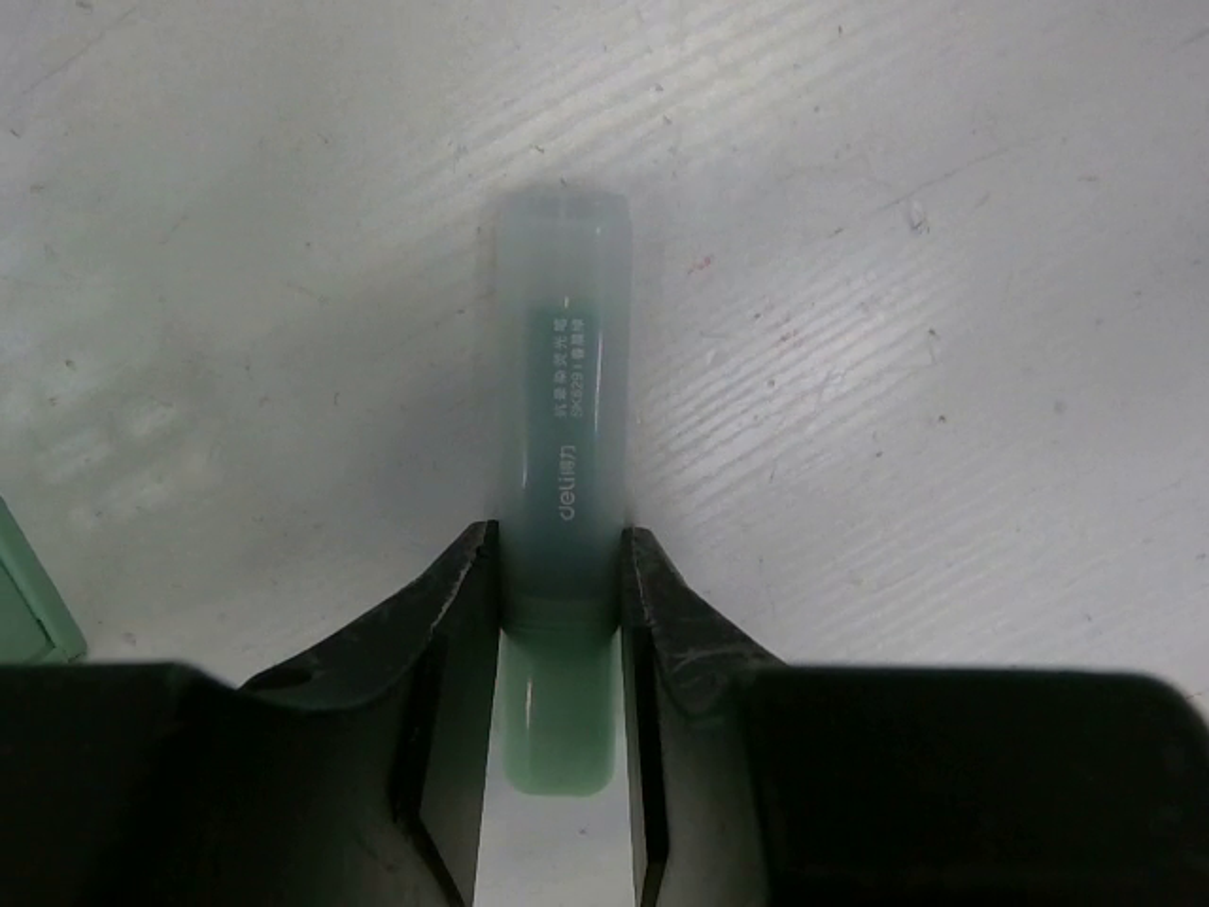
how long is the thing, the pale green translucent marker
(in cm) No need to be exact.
12 centimetres
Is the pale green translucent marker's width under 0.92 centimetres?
nope
